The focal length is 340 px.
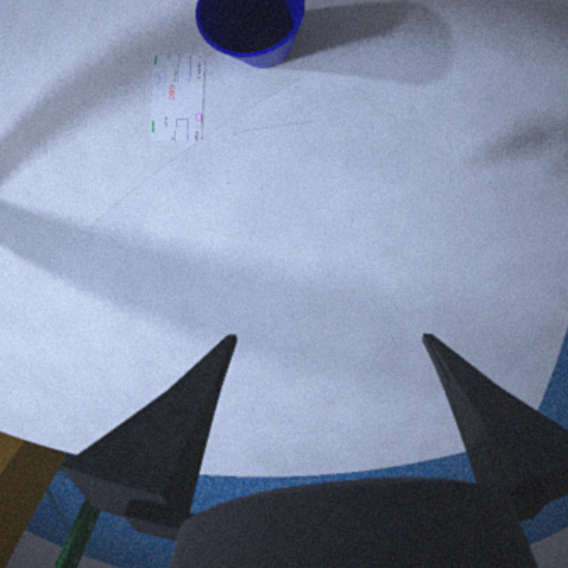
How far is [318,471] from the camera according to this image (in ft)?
1.60

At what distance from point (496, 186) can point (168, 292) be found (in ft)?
1.22

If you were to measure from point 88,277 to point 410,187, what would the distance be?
1.225 feet

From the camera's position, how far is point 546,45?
21.4 centimetres

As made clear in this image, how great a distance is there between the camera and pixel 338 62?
9.89 inches

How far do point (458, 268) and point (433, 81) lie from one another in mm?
196

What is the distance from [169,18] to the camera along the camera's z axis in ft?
0.77

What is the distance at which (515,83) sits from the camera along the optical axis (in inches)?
9.43

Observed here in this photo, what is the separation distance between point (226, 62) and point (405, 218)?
0.23 m

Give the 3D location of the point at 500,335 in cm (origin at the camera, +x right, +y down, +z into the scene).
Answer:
(27.5, 7.3, 36.6)

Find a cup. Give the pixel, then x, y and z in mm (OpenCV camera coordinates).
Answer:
[251,13], at (-30, -226, 217)

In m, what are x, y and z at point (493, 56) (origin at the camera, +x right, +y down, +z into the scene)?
(0.208, -0.220, 0.231)

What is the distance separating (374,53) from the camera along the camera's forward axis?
24.5cm

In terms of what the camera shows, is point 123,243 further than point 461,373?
Yes

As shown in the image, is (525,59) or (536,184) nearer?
(525,59)

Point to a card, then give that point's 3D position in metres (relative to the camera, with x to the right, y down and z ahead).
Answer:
(177, 96), at (-0.102, -0.172, 0.270)

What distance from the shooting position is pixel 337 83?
0.853ft

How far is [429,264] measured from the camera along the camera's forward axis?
1.082ft

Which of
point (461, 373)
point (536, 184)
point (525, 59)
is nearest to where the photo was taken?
point (461, 373)
